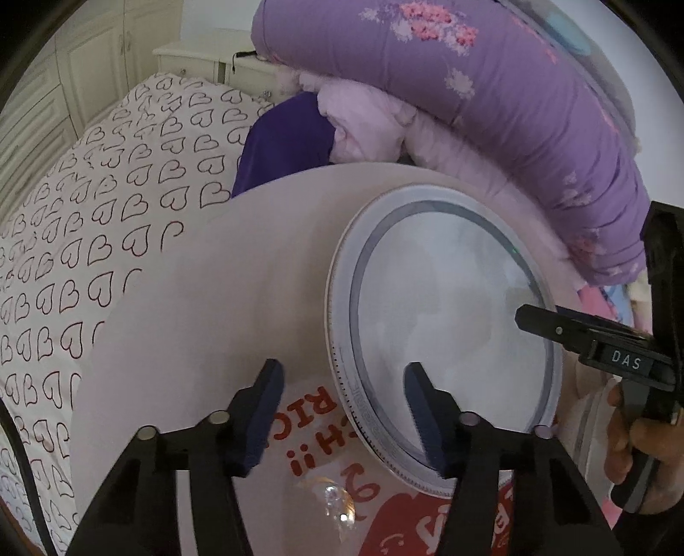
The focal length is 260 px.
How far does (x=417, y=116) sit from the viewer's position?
1.184 ft

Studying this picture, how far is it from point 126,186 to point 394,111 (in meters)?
0.743

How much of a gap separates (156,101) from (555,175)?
121.7cm

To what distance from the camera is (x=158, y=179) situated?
1.982 feet

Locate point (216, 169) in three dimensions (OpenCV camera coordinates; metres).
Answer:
(-0.363, -0.354, 0.665)

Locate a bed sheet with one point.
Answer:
[107,223]

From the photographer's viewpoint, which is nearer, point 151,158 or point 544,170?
point 544,170

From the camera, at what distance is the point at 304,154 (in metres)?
0.465

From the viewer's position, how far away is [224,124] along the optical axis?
71.3cm

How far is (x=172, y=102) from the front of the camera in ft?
2.151

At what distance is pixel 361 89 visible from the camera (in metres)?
0.347

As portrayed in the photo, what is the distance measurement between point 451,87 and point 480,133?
89 millimetres

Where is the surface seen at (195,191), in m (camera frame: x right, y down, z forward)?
(-0.402, -0.275, 0.630)

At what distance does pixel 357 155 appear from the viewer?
46.3cm

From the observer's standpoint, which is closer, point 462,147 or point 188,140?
point 462,147

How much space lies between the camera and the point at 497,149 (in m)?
0.352

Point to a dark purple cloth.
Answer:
(286, 137)

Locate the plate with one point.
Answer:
(444, 324)

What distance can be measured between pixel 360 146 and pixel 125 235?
61.5 centimetres

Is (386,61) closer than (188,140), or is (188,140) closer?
(386,61)
